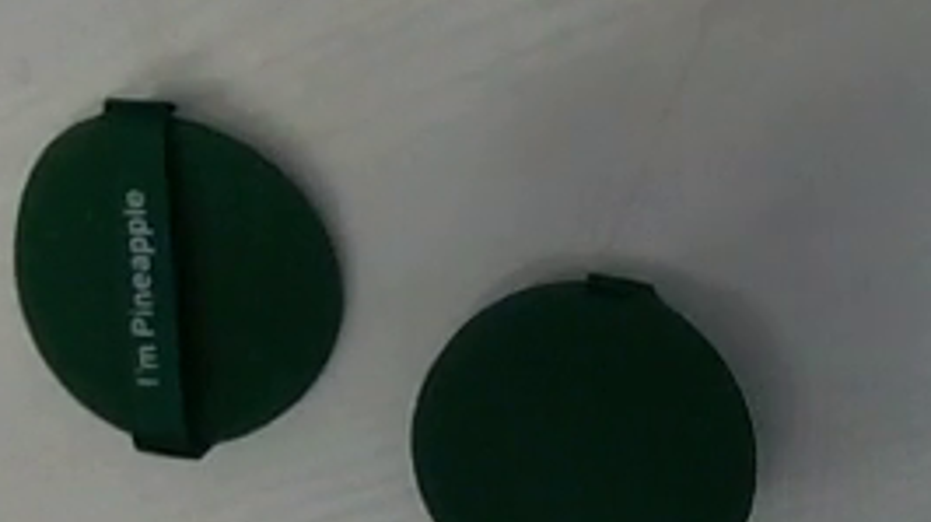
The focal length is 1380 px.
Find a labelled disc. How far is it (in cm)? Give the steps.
Pixel: (183, 278)
Edges: (45, 150), (295, 400)
Span in the image = sqrt((295 - 45)**2 + (400 - 150)**2) = 354 px
Actual span ~ 5.2 cm
Distance from the camera = focal length * actual span / span in the image = 1380 * 5.2 / 354 = 20.3 cm
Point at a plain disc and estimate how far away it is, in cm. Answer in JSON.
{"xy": [586, 446], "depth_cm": 20.5}
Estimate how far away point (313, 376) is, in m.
0.21
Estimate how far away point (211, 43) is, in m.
0.20
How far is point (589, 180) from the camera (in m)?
0.20
